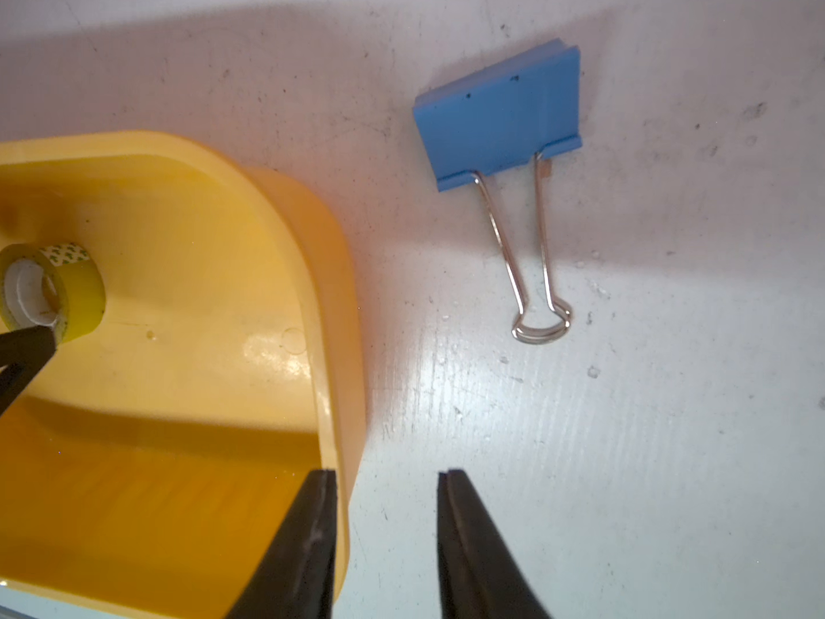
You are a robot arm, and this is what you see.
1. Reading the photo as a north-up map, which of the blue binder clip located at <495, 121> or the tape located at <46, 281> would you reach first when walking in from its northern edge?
the blue binder clip
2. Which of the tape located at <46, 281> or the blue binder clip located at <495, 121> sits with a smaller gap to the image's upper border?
the blue binder clip
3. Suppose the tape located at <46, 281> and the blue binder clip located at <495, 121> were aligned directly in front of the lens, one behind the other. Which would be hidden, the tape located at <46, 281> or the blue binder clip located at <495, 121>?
the tape
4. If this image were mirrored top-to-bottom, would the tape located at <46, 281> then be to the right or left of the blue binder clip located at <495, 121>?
left
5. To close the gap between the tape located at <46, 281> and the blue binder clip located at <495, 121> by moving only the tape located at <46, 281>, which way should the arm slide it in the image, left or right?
right
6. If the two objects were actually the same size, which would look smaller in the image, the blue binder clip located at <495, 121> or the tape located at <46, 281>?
the tape
